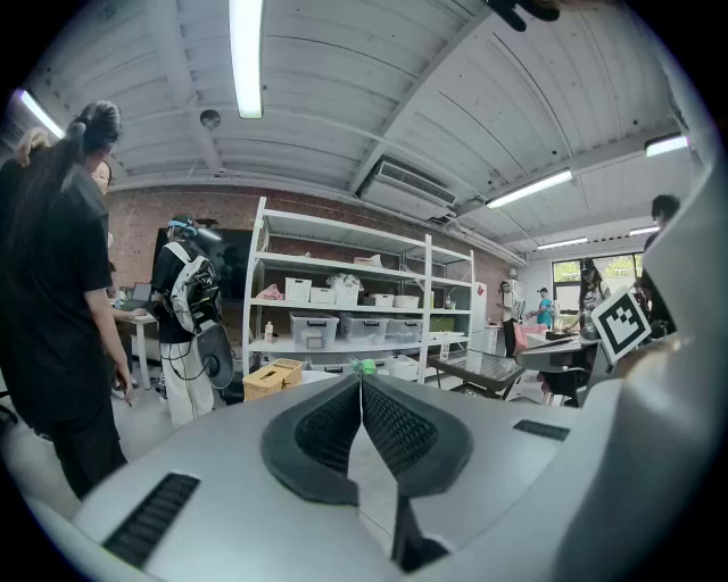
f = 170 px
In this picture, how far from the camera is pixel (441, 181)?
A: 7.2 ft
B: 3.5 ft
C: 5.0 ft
A
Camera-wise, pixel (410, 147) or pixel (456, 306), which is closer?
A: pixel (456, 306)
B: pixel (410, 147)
B
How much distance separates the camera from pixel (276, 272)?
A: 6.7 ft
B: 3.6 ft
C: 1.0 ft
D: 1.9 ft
A
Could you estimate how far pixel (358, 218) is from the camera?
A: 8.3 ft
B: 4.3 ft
A
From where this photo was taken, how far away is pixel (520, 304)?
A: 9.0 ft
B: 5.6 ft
A
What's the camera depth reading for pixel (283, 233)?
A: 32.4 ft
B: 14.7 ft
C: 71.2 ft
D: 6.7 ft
D
